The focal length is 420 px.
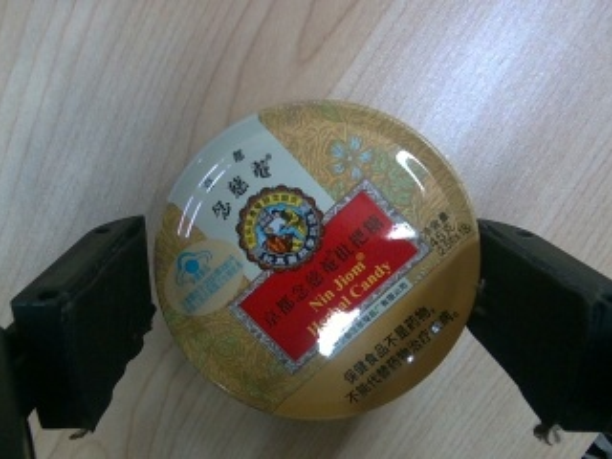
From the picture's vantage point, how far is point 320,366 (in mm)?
83

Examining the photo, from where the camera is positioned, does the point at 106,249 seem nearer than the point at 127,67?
Yes

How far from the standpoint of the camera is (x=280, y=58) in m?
0.105

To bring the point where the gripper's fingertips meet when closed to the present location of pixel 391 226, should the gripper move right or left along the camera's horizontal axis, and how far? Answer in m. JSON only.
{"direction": "right", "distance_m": 0.017}

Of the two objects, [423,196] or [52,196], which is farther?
[52,196]

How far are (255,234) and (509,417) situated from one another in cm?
9.6

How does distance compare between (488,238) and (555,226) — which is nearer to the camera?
(488,238)

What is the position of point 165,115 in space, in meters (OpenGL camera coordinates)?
(-0.036, 0.029, -0.104)

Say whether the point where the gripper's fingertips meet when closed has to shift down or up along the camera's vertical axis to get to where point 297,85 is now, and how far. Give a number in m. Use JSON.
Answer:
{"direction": "up", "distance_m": 0.044}

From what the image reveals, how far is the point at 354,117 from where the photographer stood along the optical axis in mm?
78

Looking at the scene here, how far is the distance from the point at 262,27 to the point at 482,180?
69 millimetres

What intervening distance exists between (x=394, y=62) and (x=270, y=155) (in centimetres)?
5.0

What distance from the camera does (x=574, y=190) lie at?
0.377 ft

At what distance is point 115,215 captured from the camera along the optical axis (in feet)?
0.351

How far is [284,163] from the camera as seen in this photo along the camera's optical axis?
7.7 cm

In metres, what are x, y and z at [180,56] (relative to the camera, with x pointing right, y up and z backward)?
(-0.032, 0.044, -0.103)

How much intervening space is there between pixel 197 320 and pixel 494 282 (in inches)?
2.38

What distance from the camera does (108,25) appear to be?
0.100 m

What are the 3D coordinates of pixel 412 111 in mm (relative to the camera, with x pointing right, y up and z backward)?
(27, 30, -109)

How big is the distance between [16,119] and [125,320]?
0.216ft

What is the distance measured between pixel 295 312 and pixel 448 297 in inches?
1.18

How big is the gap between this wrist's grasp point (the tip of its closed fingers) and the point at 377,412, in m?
0.050

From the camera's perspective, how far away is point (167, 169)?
0.106 metres

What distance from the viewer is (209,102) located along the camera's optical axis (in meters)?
0.105

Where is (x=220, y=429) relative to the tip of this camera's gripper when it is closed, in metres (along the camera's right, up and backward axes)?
(-0.024, -0.050, -0.004)
